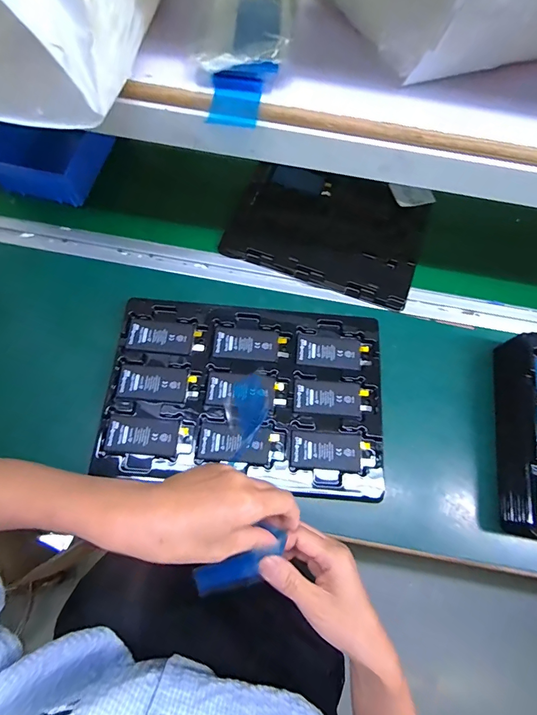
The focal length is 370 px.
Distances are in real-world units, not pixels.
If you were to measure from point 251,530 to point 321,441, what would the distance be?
0.167 m

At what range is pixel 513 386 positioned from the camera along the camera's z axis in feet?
1.502

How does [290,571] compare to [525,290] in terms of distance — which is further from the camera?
[525,290]

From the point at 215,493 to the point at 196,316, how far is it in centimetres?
26.9

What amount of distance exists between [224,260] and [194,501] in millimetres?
364

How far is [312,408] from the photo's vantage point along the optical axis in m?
0.455

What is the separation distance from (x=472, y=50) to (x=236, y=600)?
0.614 metres

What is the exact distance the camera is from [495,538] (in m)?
0.430

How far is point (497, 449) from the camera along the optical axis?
1.507 feet

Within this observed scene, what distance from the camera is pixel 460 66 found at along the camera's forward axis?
32.8 centimetres

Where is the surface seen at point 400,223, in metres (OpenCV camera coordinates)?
(0.199, -0.203, 0.563)

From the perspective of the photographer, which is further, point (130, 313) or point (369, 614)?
point (130, 313)

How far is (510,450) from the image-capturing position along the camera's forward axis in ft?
1.438

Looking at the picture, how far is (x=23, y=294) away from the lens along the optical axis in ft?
2.488

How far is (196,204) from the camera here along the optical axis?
71.2 centimetres

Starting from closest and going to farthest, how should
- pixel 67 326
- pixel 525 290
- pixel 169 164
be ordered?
pixel 525 290, pixel 169 164, pixel 67 326

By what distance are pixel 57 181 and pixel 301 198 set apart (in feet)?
1.147

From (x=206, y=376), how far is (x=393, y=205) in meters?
0.388

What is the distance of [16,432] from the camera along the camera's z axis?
874 millimetres

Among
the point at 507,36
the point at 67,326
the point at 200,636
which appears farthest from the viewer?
the point at 67,326

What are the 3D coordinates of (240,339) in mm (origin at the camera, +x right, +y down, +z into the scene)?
(-37, -24, 481)

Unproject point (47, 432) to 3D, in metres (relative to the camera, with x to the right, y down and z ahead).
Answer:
(-0.549, 0.185, 0.921)

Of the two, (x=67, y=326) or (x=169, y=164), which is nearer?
(x=169, y=164)
